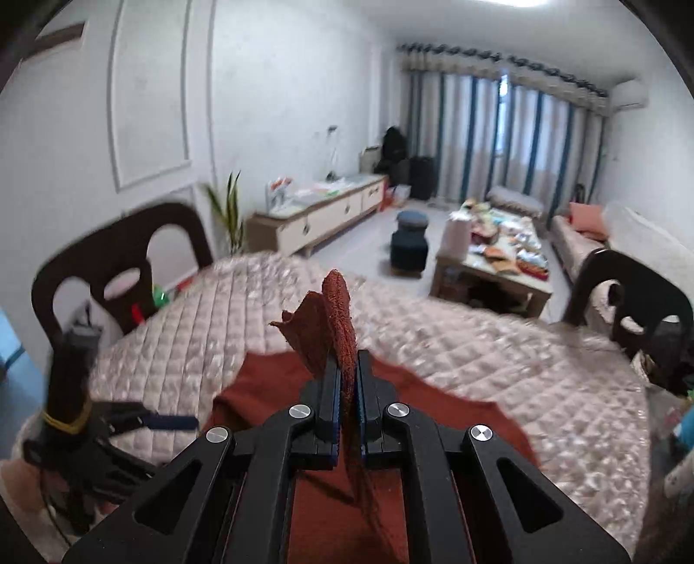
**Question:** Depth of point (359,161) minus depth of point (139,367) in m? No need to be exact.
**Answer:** 2.5

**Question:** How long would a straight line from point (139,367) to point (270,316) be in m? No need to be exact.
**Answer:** 0.2

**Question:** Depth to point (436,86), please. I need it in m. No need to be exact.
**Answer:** 2.8

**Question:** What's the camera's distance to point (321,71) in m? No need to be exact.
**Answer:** 1.8

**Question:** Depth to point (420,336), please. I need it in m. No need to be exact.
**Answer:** 0.4

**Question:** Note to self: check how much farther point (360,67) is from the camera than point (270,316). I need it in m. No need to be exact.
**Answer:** 1.8

